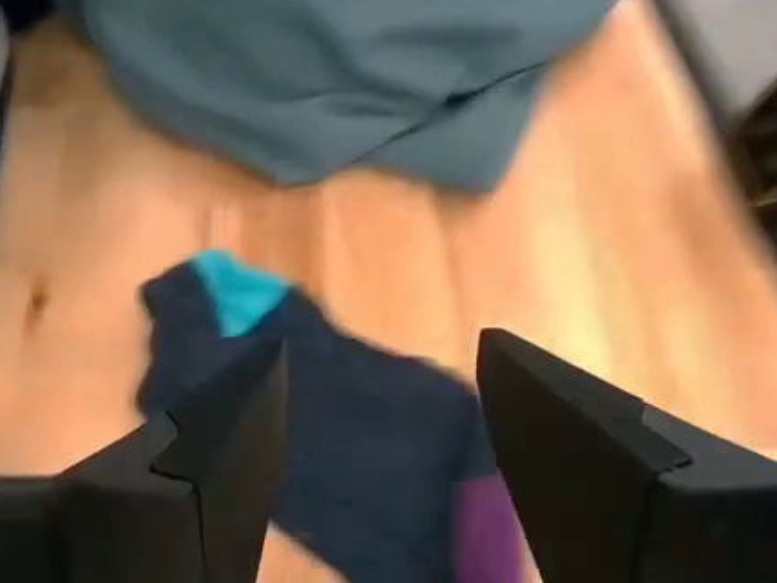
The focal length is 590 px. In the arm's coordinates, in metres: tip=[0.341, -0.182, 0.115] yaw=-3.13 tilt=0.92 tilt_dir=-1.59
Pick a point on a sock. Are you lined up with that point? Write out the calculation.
Sock: pixel (341, 420)
Going straight down, the gripper lands at: (342, 489)
Offset right in the picture ≈ -0.001 m
Offset up in the picture ≈ 0.024 m
Picture right, in the arm's axes = (cos(yaw), sin(yaw)) = (cos(-3.13), sin(-3.13)) = (-1.000, -0.012)
Picture up, in the arm's axes = (-sin(yaw), cos(yaw)) = (0.012, -1.000)
Move = offset right × picture right + offset up × picture up = -0.001 × (-1.000, -0.012) + 0.024 × (0.012, -1.000) = (0.001, -0.024) m
New position = tip + move = (0.341, -0.182) + (0.001, -0.024) = (0.342, -0.206) m
Distance to move = √(0.001² + (-0.024)²) = 0.024 m
Lined up (within 0.02 m)? 0.024 ≥ 0.02, so no
